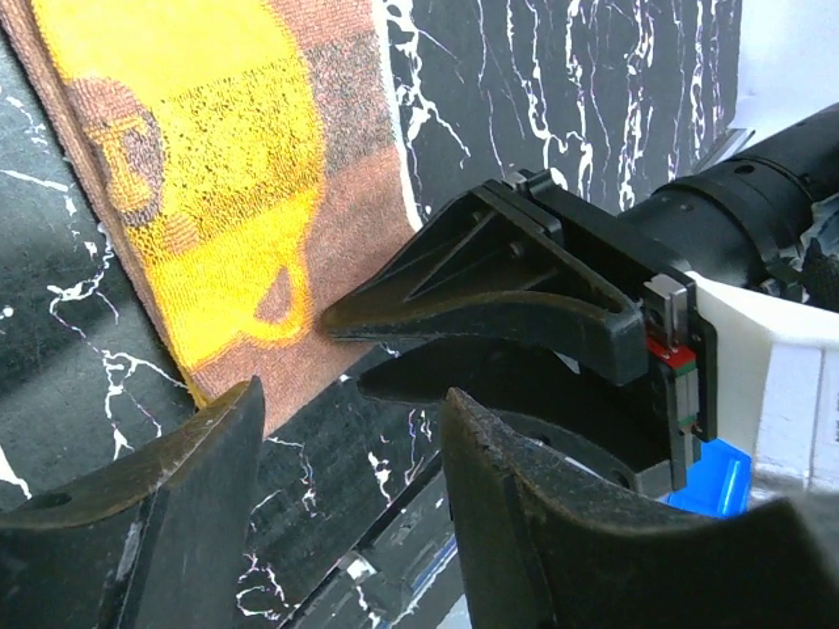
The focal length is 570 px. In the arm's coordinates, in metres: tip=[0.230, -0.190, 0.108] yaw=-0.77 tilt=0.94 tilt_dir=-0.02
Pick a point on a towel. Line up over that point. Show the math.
Towel: pixel (216, 98)
Where the gripper would land: (197, 329)
Error right in the image ≈ 0.013 m
Error up in the image ≈ 0.078 m
Image right, in the arm's axes = (cos(yaw), sin(yaw)) = (cos(-0.77), sin(-0.77)) = (0.718, -0.696)
Image up, in the arm's axes = (-sin(yaw), cos(yaw)) = (0.696, 0.718)
Move = error right · image right + error up · image up = 0.013 · (0.718, -0.696) + 0.078 · (0.696, 0.718) = (0.064, 0.047) m
New position = tip + move = (0.230, -0.190) + (0.064, 0.047) = (0.294, -0.143) m
Distance to move = √(0.064² + 0.047²) = 0.079 m
Lined up before moving (within 0.02 m)? 0.079 ≥ 0.02, so no
